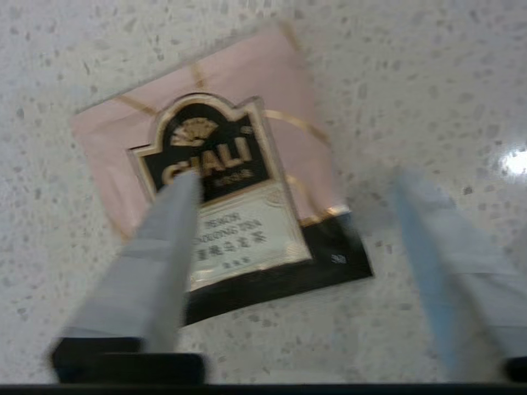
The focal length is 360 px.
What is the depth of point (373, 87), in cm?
12.0
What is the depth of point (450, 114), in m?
0.12
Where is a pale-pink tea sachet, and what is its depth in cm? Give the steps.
Location: (239, 77)
Opposite edges: (177, 68), (273, 299)
Apparent size = sqrt((273 - 177)**2 + (299 - 68)**2) = 250 px
Actual size ~ 8.7 cm
Depth = focal length * actual size / apparent size = 360 * 8.7 / 250 = 12.5 cm
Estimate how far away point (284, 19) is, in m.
0.12
